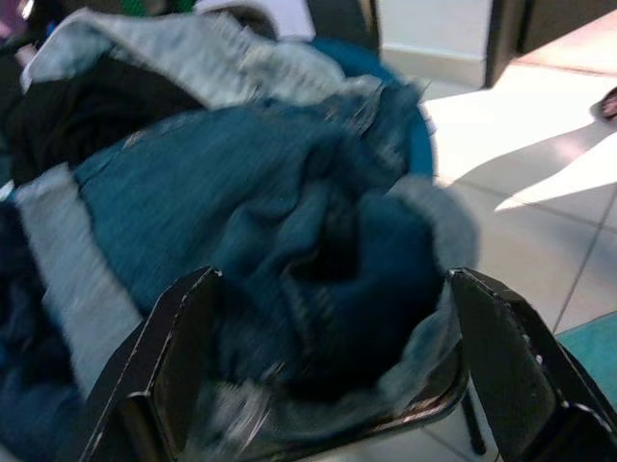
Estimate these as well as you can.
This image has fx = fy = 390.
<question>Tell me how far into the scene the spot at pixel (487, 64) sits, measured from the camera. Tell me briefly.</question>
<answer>Maybe 110.4 cm.</answer>
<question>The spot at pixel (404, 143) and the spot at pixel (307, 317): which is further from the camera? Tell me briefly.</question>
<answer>The spot at pixel (404, 143), I'd say.</answer>
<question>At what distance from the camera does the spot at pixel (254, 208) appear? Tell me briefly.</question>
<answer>I'd say 13.3 cm.</answer>
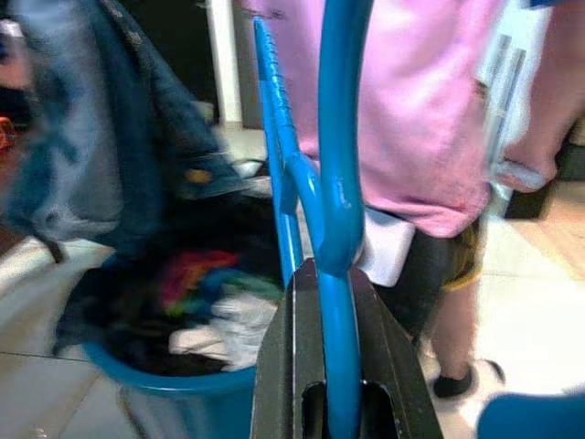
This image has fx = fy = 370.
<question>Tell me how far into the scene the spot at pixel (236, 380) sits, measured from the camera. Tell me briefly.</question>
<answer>Maybe 34.9 cm.</answer>
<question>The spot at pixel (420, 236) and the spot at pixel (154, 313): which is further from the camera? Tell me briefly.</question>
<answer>The spot at pixel (420, 236), I'd say.</answer>
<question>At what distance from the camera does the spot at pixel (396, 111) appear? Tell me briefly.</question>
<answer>I'd say 38.5 cm.</answer>
